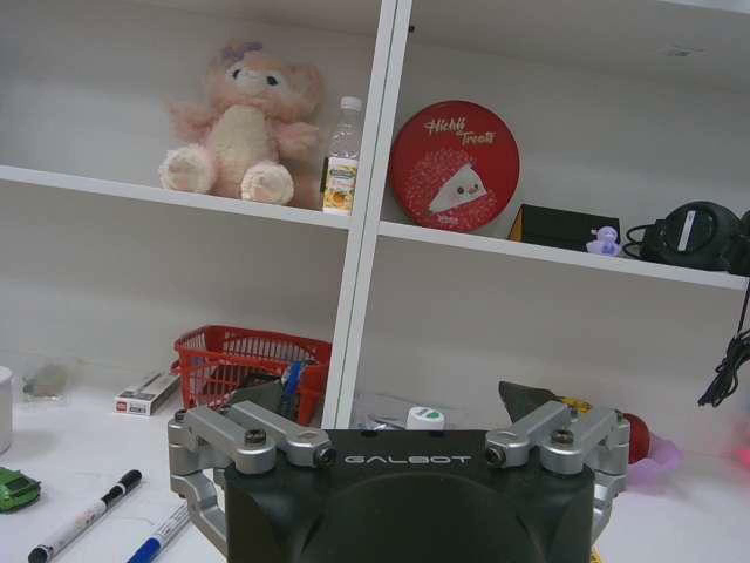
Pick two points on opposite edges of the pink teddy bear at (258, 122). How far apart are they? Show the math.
Real size ≈ 23.5 cm
Edges: (170, 110), (317, 131)
Size in pixels = √((317 - 170)² + (131 - 110)²) = 148 px
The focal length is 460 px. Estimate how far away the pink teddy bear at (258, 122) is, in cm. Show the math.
Distance from the camera = focal length × real size / size in pixels = 460 × 23.5 / 148 = 73.0 cm
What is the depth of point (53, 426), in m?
0.63
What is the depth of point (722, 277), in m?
0.61
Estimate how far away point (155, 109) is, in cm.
82.5
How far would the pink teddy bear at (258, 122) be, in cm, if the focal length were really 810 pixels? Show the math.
Distance from the camera = focal length × real size / size in pixels = 810 × 23.5 / 148 = 128.6 cm
